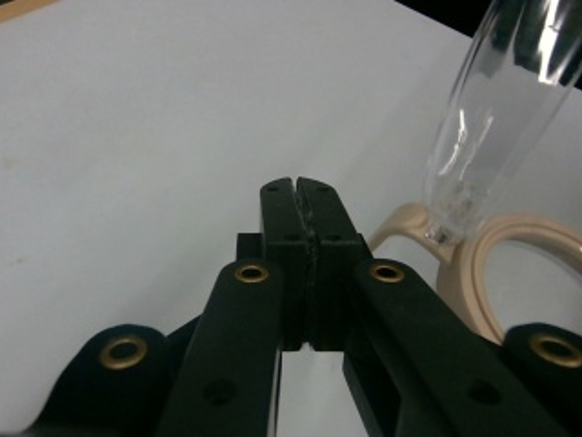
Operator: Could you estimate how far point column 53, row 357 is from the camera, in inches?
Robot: About 6.9 in.
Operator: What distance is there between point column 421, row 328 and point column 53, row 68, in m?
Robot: Around 0.325 m, point to point.
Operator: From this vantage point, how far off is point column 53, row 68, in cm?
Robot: Approximately 28.3 cm.
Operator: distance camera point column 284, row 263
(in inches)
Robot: It's about 3.4 in away.
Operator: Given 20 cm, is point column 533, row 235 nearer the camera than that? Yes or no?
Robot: yes
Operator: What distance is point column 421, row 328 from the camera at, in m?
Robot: Looks like 0.064 m.
